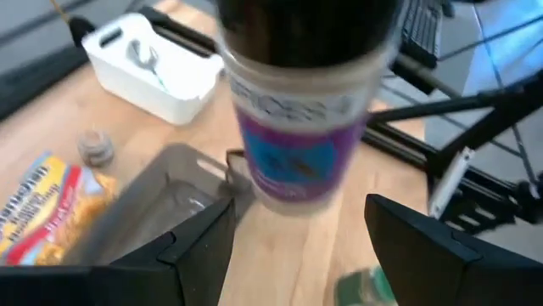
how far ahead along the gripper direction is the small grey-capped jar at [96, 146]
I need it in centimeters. Still 24.9 centimeters.
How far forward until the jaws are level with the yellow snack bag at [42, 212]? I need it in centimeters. 17.2 centimeters in the pointing direction.
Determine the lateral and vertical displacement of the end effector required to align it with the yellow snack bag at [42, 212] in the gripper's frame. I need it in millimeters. To line the gripper up with the yellow snack bag at [42, 212] in its own frame, it should move 274 millimeters to the left and 110 millimeters down.
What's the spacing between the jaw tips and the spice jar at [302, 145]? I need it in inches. That's about 1.2 inches.
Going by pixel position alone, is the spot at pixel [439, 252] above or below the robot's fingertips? In the shot, the spot at pixel [439, 252] is below the robot's fingertips.
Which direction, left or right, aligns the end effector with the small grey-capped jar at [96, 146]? Should be left.
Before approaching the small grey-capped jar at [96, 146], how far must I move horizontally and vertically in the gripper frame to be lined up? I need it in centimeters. The gripper should go 24.8 centimeters to the left and 5.7 centimeters down.
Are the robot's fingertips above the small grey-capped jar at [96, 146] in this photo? No.
